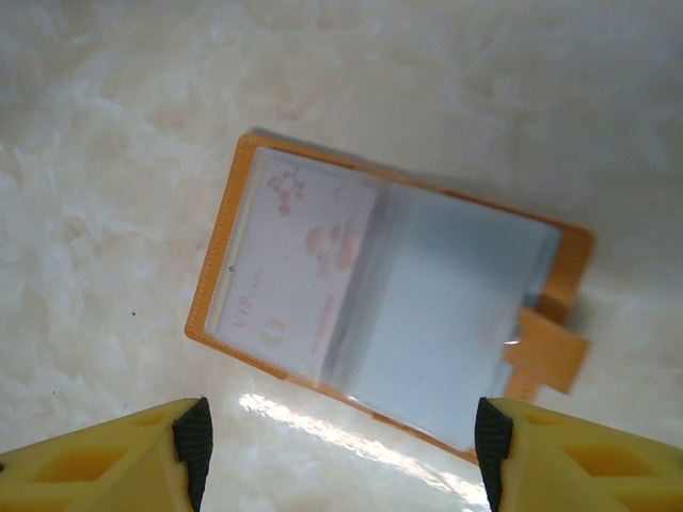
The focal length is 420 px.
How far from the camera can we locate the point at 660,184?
0.155m

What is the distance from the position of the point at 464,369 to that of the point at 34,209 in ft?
0.844

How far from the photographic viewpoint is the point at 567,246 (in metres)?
0.159

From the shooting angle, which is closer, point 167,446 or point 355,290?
point 167,446

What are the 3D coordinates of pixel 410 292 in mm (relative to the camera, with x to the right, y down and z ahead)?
(28, 13, 170)

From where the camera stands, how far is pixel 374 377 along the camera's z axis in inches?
6.96

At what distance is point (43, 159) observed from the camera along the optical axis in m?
0.245

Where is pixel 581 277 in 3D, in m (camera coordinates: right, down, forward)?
(0.092, 0.007, 0.159)

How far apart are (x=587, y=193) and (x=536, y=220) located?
2.7 cm

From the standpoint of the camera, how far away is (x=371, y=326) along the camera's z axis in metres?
0.177

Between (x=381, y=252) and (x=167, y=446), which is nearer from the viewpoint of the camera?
(x=167, y=446)

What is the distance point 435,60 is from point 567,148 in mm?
66

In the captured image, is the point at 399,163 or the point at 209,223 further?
the point at 209,223

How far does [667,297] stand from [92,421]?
289 mm

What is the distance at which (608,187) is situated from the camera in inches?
6.31

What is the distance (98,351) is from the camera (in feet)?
0.775

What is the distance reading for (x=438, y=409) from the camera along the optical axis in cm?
16.7

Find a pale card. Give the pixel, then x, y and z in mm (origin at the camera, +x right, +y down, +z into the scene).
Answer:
(295,273), at (-21, 6, 188)

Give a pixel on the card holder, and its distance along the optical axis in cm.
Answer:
(384, 309), 17.4 cm
